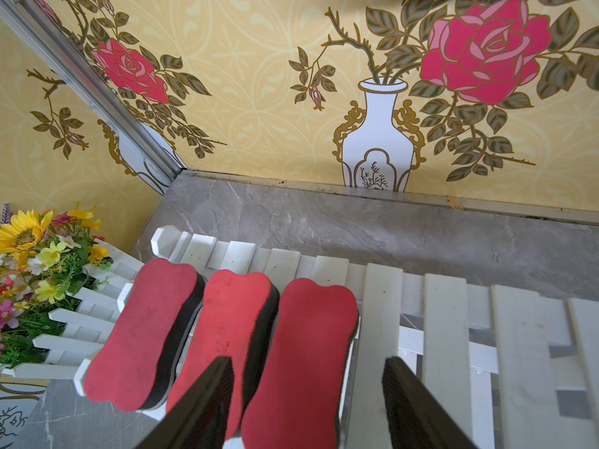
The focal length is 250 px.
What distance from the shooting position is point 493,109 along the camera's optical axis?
13.08 inches

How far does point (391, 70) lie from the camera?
1.089 ft

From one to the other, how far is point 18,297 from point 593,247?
32.92 inches

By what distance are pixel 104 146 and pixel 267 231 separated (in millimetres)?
375

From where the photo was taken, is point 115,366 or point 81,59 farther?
point 81,59

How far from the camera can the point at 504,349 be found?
111mm

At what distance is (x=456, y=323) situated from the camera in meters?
0.12

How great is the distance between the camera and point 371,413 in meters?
0.11

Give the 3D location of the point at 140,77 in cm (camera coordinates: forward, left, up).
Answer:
(46.3, 28.8, 24.9)

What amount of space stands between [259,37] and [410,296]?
36.6cm

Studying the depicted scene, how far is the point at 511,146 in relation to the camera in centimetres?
36.6

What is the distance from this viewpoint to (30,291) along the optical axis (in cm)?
35.9

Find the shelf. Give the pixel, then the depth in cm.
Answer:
[442,311], 12.4 cm

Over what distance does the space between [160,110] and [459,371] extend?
1.995 ft

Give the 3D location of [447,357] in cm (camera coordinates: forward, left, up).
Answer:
(11.4, -6.8, -5.7)

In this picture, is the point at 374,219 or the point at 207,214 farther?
the point at 207,214

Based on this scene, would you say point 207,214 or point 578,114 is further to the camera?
point 207,214

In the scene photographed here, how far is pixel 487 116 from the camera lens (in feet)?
1.12
